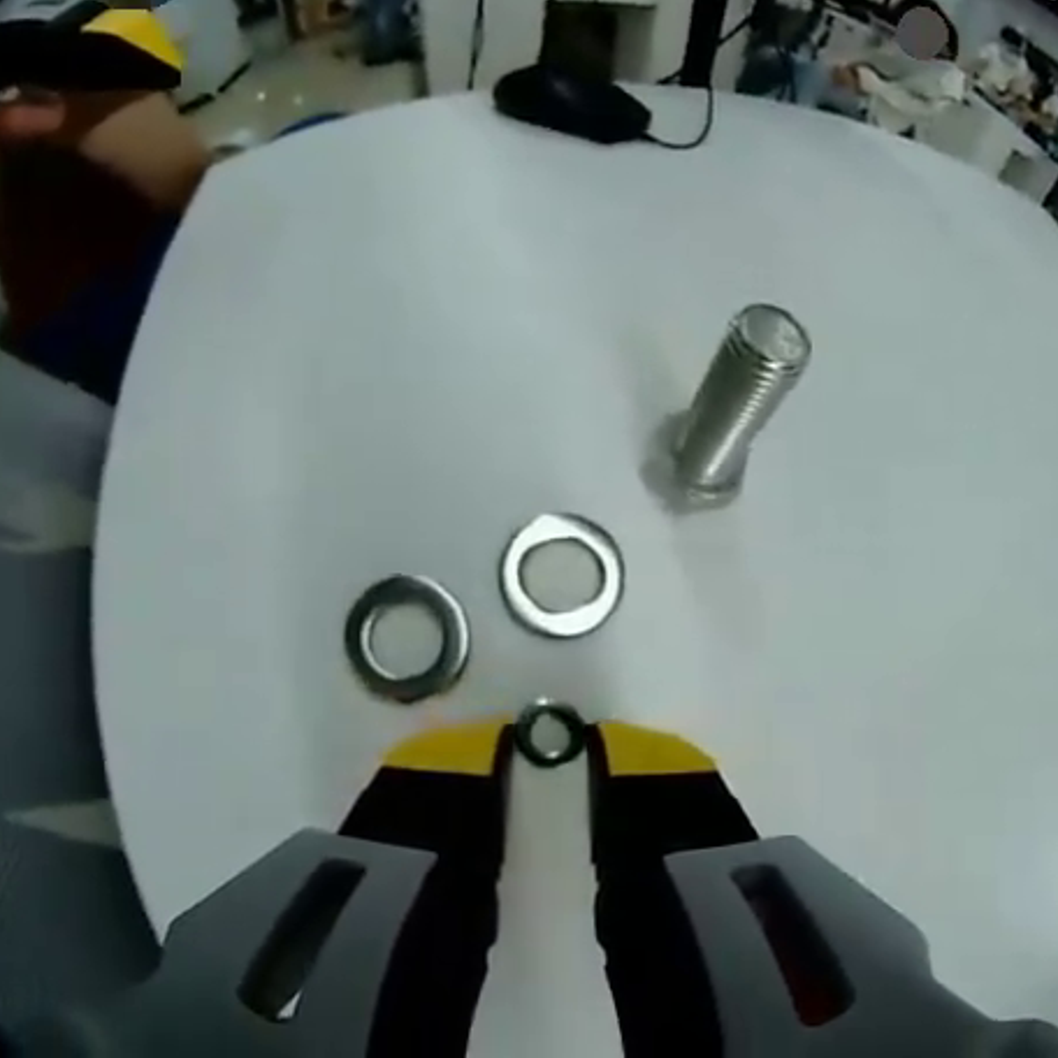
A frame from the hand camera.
If I'm looking into the lens and want the shiny steel washer near (555,525) moved next to the small washer near (390,592), do I move it to my left or right?
right
Suppose a robot labels objects in order along a horizontal pass, and the shiny steel washer near (555,525) gets an earlier label than the small washer near (390,592). Did it start at the left or right?
right
